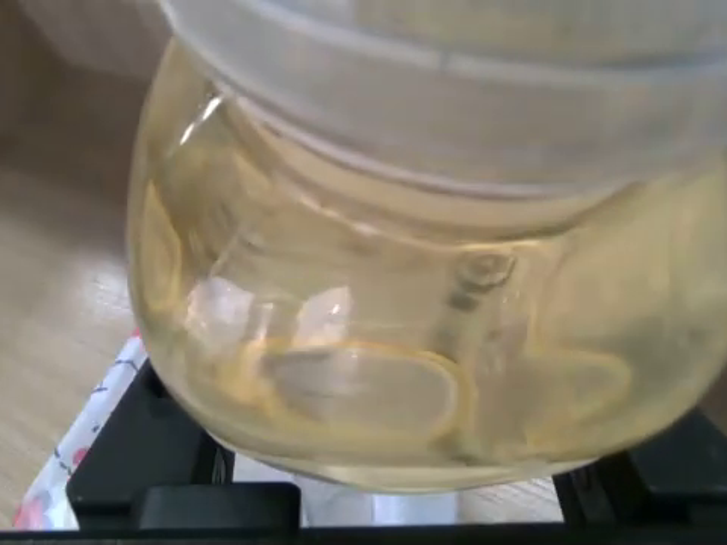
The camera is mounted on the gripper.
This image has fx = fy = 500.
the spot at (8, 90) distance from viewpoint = 50.9 cm
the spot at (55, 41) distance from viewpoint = 51.7 cm
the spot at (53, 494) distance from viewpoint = 27.8 cm
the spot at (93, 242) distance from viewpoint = 44.4 cm
